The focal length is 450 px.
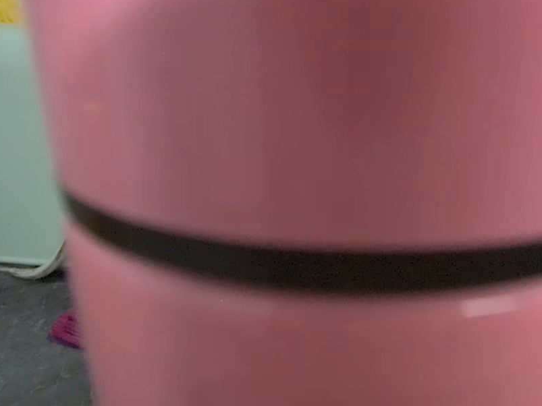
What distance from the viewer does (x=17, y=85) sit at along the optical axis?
308 mm

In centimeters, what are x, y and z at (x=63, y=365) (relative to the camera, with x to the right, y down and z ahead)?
(-11.9, 9.0, 30.9)

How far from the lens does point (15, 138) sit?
0.321 meters

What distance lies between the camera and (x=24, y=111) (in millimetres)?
313

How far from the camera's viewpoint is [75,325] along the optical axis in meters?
0.290

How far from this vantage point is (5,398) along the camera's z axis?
0.961ft

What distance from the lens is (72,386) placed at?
295 millimetres

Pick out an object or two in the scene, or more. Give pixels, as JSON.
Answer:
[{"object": "dark seam ring", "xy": [374, 264]}]

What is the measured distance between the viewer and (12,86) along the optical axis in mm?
309

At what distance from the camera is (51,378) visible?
0.301 metres
